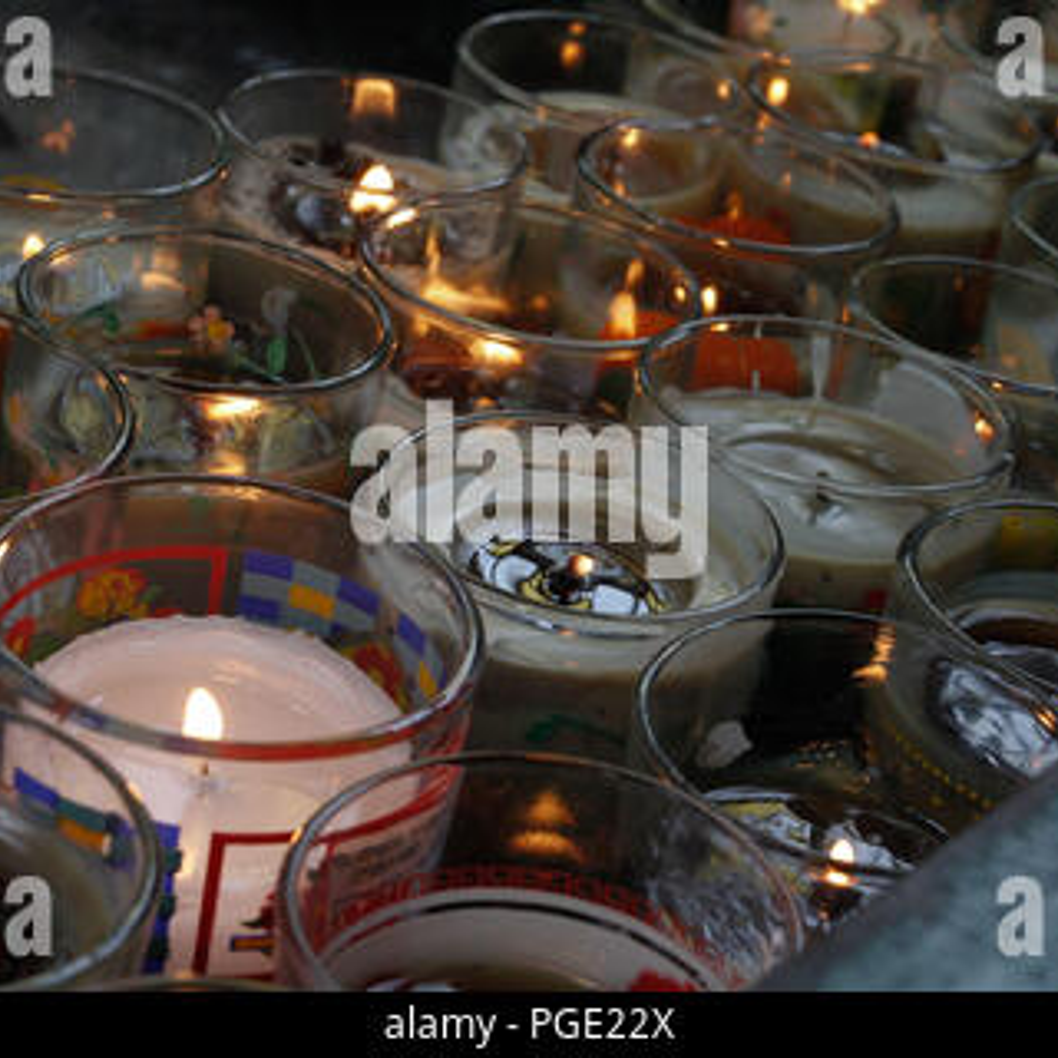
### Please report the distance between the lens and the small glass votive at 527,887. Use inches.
That's 14.6 in.

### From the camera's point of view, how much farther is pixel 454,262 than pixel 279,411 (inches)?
It's 3.4 in deeper.

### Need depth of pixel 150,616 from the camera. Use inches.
Around 16.2 in.

